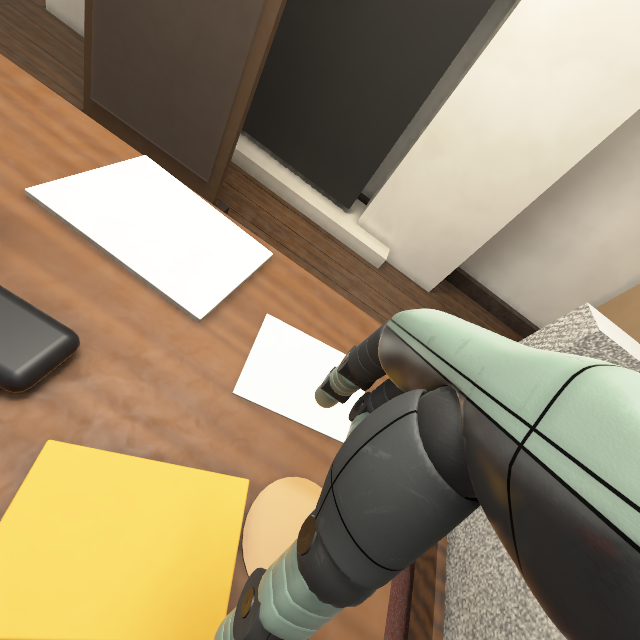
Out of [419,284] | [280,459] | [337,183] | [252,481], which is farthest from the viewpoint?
[419,284]

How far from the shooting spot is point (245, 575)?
0.38 m

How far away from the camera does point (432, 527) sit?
0.279 ft

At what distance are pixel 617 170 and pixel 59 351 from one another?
2215 mm

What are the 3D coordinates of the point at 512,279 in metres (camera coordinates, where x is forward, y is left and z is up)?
(2.074, -1.182, 0.249)

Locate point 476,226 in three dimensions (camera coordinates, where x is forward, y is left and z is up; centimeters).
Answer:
(160.5, -74.4, 44.4)

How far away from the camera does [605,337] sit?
84.5cm

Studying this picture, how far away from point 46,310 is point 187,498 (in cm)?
29.7

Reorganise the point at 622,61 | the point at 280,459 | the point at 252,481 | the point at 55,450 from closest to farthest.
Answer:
the point at 55,450 < the point at 252,481 < the point at 280,459 < the point at 622,61

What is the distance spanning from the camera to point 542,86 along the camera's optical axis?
4.045 ft

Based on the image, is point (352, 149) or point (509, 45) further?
point (352, 149)

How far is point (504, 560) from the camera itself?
733 mm

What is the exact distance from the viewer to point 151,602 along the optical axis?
0.32m

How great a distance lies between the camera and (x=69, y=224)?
50.8 cm

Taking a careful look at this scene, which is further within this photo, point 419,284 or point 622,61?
point 419,284

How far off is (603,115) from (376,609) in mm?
1672

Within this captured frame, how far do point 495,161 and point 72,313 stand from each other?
62.48 inches

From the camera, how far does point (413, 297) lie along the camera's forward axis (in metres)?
1.79

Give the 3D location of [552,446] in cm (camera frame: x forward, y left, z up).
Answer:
(6.1, -4.2, -2.3)

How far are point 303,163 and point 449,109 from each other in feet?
2.29

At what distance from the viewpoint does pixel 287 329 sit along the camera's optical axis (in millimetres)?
609

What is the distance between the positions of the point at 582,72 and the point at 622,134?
0.55m
